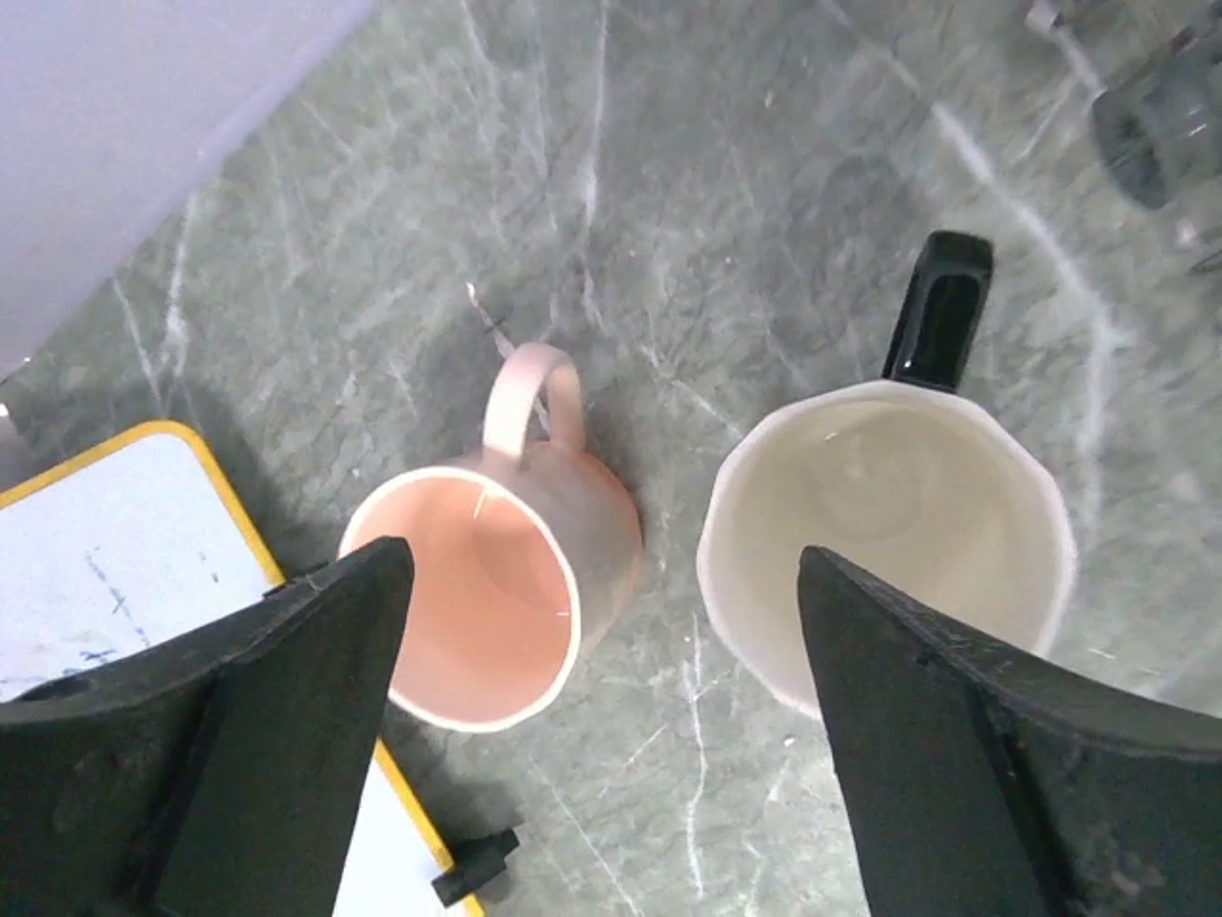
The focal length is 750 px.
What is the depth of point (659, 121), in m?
0.280
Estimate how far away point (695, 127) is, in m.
0.276
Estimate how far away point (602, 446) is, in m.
0.308
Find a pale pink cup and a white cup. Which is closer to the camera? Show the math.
Pale pink cup: at (548, 516), depth ~ 23.1 cm
White cup: at (892, 472), depth ~ 27.5 cm
Compare the depths: 23.1 < 27.5
Closer to the camera: pale pink cup
